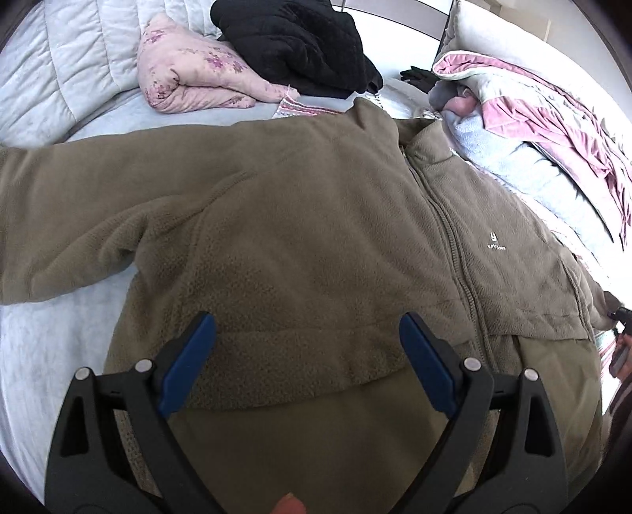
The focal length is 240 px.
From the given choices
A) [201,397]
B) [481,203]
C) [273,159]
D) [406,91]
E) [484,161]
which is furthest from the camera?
[406,91]

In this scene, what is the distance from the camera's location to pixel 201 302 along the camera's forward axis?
0.385 ft

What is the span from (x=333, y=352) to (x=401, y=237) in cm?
12.0

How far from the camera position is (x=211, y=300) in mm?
119

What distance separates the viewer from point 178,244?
0.456ft

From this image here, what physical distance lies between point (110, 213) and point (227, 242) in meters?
0.12

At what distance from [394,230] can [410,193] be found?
0.07 metres

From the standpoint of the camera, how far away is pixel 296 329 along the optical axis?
123mm

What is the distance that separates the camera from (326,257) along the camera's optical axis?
0.16 meters

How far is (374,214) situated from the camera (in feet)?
0.67

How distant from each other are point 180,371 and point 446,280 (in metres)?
0.20

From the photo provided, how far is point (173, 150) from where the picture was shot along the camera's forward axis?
209mm

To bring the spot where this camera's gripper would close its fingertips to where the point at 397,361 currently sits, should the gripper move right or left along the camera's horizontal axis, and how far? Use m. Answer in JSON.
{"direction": "right", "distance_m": 0.056}

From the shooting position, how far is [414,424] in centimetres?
10.1

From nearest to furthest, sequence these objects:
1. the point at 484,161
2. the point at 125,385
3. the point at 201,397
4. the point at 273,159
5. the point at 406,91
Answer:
1. the point at 125,385
2. the point at 201,397
3. the point at 273,159
4. the point at 484,161
5. the point at 406,91

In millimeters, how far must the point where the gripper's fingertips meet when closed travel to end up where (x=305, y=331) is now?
10

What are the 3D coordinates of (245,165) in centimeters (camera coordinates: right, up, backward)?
(-5.2, 7.3, -19.4)

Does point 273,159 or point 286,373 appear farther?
point 273,159

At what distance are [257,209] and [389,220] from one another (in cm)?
11.5

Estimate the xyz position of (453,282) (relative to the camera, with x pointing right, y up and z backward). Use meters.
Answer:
(0.131, -0.028, -0.188)

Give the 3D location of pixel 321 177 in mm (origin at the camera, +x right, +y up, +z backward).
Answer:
(12, 66, -209)

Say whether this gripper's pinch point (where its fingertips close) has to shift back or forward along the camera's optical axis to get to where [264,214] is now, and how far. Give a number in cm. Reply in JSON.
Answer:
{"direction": "forward", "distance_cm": 3.1}

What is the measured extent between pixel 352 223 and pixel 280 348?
11.3 cm

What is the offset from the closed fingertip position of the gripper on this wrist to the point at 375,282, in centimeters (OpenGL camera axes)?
(4.6, 1.3, -3.0)

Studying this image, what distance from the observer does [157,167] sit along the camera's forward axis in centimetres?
19.6

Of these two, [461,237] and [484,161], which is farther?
[484,161]
